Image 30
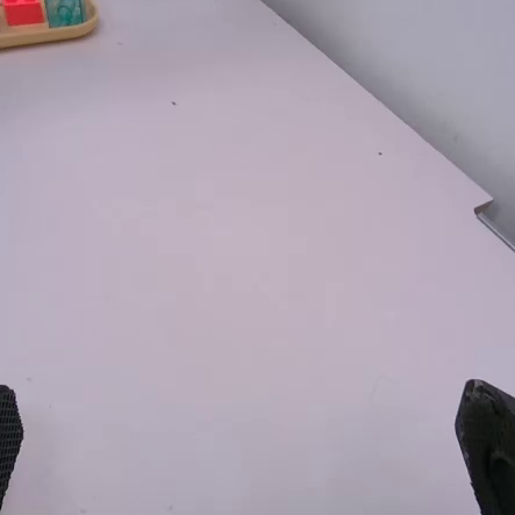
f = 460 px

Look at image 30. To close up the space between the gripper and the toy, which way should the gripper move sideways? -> left
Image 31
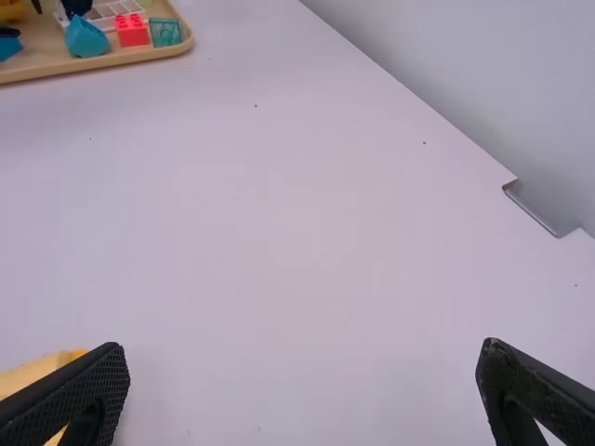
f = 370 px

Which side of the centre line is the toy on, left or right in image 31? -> left
